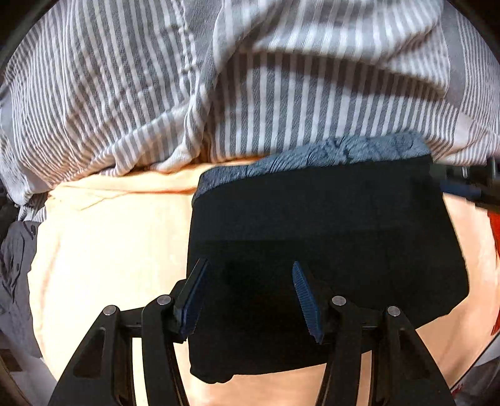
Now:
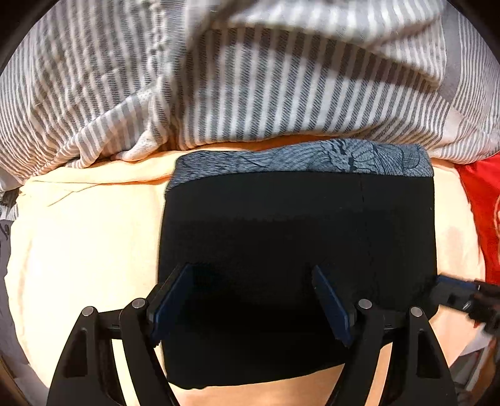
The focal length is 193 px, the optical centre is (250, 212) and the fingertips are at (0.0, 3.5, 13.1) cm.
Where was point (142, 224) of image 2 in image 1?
[171, 229]
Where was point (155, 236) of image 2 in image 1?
[186, 241]
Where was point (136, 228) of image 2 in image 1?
[167, 233]
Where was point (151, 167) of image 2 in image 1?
[184, 178]
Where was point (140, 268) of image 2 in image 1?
[170, 271]
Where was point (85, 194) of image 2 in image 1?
[118, 201]
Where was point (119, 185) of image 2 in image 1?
[152, 194]
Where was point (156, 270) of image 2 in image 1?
[185, 272]
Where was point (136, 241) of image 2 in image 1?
[166, 245]
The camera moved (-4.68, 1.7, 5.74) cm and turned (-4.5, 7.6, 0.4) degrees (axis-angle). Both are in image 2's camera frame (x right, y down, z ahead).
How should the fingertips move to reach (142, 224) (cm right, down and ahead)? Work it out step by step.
In image 1: (171, 229)
Lens distortion: too large to triangulate
Depth ~ 19.6 cm
Right of the camera ~ -12.4 cm
Down from the camera ~ 1.3 cm
Offset = (right, down, depth) - fingertips = (-12.4, 1.3, 19.6) - (0.0, 3.5, 13.1) = (-12.4, -2.2, 6.5) cm
Between the fingers? no
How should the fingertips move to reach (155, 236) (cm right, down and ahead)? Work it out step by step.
In image 1: (186, 241)
Lens distortion: small
Without the rotation = (186, 241) rotated by (4.5, -7.6, -0.4) degrees = (157, 227)
Parallax in y = 227 - 236 = -9 px, too small to triangulate
Depth ~ 19.3 cm
Right of the camera ~ -10.4 cm
Down from the camera ~ 2.6 cm
Offset = (right, down, depth) - fingertips = (-10.4, 2.6, 19.3) - (0.0, 3.5, 13.1) = (-10.4, -0.9, 6.2) cm
Between the fingers? no
